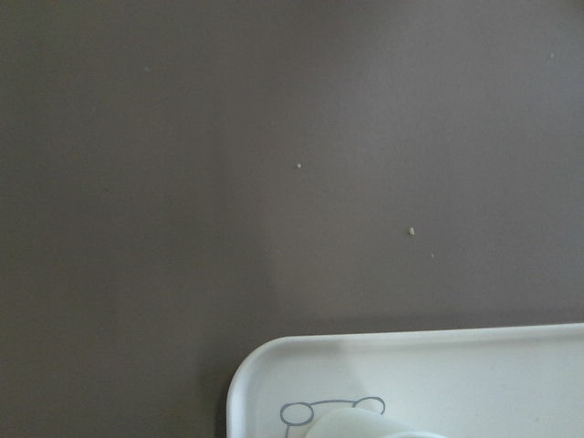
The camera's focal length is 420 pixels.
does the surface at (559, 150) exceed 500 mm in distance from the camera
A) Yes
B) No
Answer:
B)
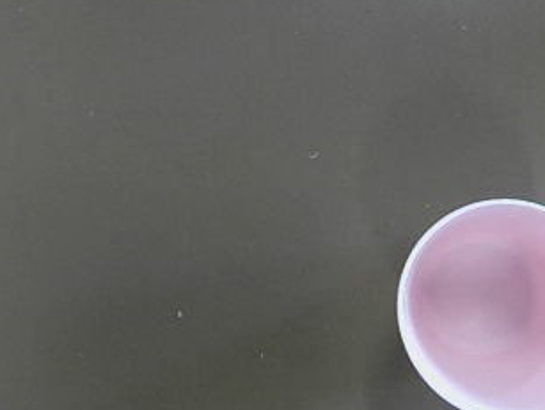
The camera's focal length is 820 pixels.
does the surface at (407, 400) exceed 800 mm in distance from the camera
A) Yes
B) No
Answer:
B)
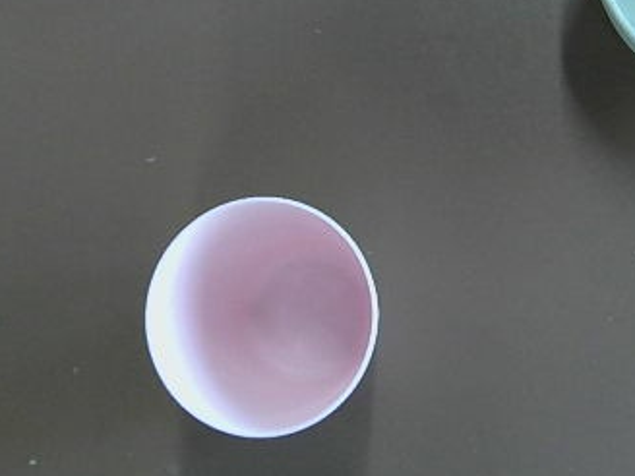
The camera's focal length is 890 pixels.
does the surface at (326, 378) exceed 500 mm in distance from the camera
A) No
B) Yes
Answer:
A)
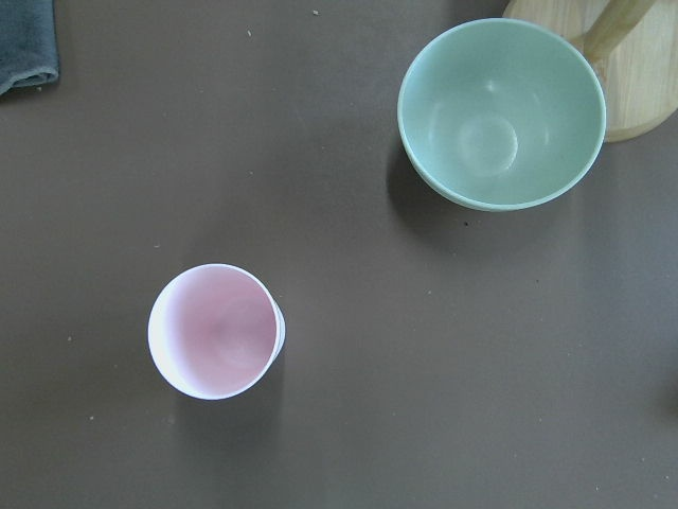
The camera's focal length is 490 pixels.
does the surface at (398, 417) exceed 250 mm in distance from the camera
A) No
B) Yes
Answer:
B)
